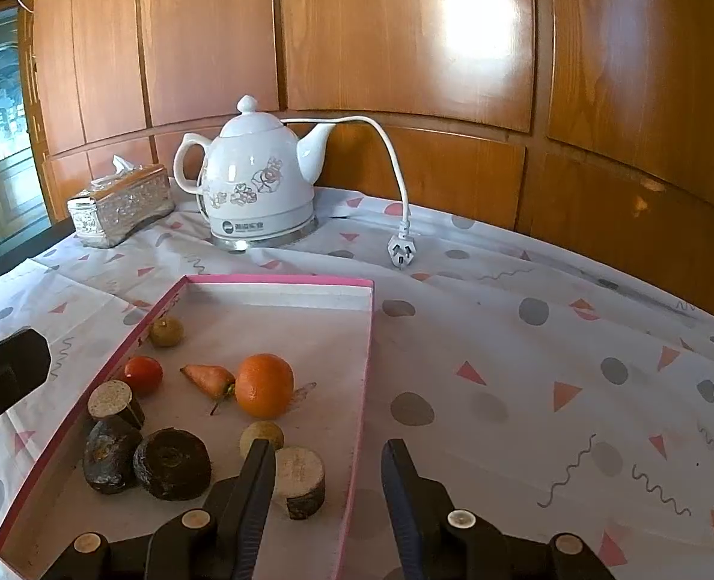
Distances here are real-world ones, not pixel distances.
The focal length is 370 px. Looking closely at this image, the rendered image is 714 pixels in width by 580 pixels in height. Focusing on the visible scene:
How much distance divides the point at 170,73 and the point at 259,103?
9.82 inches

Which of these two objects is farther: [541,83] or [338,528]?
[541,83]

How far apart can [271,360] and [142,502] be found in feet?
0.389

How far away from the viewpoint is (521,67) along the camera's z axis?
1.198ft

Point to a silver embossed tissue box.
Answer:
(122,204)

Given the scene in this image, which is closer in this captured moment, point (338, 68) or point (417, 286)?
point (417, 286)

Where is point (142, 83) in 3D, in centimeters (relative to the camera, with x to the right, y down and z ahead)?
(-45.3, -48.4, 62.9)

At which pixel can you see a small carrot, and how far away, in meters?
[210, 378], 0.225 meters

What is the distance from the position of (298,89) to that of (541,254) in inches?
16.68

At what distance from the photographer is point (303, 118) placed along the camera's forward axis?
53.7 cm

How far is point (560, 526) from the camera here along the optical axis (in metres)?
0.159

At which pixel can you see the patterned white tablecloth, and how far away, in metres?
(545,363), 0.281 metres

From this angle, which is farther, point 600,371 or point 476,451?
point 600,371

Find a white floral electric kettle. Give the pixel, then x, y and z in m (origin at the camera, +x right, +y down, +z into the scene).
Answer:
[258,183], at (-0.113, -0.129, 0.416)

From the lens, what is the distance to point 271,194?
42.6 centimetres

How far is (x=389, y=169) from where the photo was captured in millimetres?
514

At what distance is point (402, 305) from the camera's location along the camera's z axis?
33.4 centimetres

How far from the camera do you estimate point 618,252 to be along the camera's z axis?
402 millimetres

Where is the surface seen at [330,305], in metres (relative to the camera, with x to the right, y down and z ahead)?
(-0.023, 0.014, 0.324)

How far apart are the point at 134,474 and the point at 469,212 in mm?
482

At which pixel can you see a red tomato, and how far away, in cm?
(143,374), 22.4 cm

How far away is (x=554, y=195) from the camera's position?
16.67 inches

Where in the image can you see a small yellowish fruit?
(262,435)
